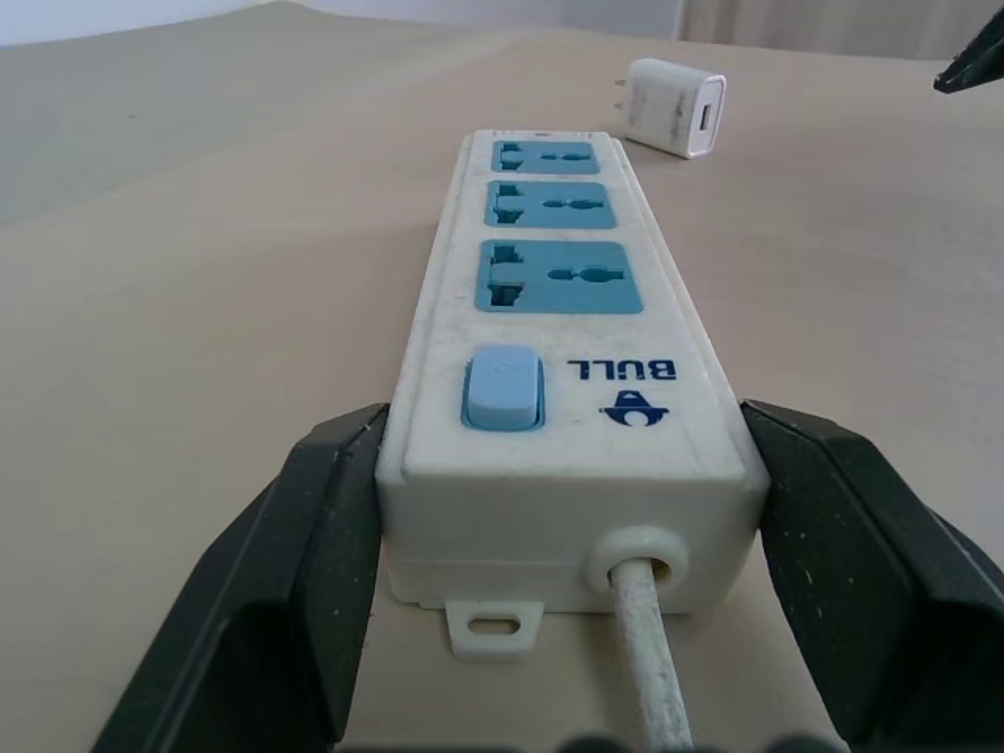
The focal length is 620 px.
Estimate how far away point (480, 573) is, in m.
0.098
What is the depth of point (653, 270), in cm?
13.4
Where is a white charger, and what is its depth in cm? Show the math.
Pixel: (670, 107)
Edge pixels: (626, 96), (718, 120)
Span in pixels = √((718 - 626)² + (120 - 96)²) = 95 px
Actual span ≈ 4.8 cm
Depth = focal length · actual span / span in pixels = 620 · 4.8 / 95 = 31.3 cm
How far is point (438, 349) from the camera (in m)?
0.110
